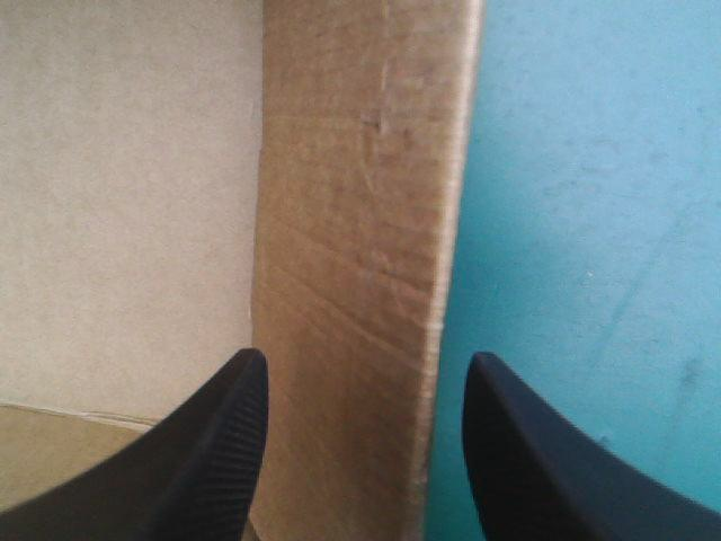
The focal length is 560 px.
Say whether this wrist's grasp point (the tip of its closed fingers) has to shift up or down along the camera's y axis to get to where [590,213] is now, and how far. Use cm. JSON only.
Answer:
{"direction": "up", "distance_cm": 4.3}

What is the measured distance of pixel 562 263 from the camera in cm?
19.7

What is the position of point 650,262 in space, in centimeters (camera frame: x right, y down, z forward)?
(10.0, 0.6, 19.2)

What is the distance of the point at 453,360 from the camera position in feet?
0.686

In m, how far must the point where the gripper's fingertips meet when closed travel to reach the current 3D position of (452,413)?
0.101

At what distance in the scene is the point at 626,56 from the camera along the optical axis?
18.4cm

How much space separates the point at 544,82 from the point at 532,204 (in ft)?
0.136

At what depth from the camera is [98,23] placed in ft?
0.695

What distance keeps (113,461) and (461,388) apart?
6.06 inches

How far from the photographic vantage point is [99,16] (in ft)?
0.693

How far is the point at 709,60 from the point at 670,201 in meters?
0.046

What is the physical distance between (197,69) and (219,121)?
20 millimetres

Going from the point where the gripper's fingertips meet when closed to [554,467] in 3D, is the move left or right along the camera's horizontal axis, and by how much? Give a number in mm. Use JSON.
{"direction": "right", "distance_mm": 25}

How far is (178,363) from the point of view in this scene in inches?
8.90

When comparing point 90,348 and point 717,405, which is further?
point 90,348

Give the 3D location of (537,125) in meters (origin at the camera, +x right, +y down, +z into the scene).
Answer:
(0.061, -0.041, 0.192)

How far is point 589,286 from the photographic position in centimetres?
19.7

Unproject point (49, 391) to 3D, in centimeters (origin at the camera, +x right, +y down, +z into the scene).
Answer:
(-13.2, 6.3, 23.9)

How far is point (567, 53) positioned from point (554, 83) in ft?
0.034

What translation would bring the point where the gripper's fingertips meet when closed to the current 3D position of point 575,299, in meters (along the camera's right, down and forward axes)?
(0.075, -0.013, 0.076)

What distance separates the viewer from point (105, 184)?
222 millimetres

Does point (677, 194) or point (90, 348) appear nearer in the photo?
point (677, 194)

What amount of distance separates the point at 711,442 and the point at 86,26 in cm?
27.4

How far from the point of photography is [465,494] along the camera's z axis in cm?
21.6
